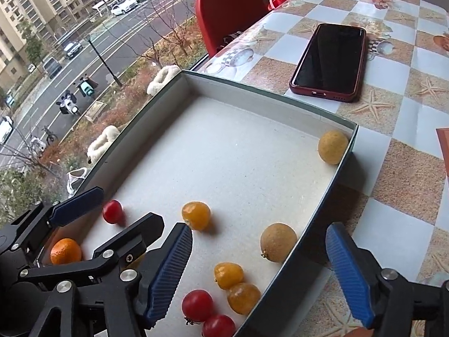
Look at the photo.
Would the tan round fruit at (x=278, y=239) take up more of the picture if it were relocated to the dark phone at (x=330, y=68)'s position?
No
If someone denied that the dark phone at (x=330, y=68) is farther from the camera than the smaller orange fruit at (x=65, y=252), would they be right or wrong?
Wrong
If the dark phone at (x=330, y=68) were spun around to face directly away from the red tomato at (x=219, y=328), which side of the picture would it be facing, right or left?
Right
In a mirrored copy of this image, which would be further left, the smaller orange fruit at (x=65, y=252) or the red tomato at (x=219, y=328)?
The red tomato
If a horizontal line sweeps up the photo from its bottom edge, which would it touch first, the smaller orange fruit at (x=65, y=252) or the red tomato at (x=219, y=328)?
The red tomato
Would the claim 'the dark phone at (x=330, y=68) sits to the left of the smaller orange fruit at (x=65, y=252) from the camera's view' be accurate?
No
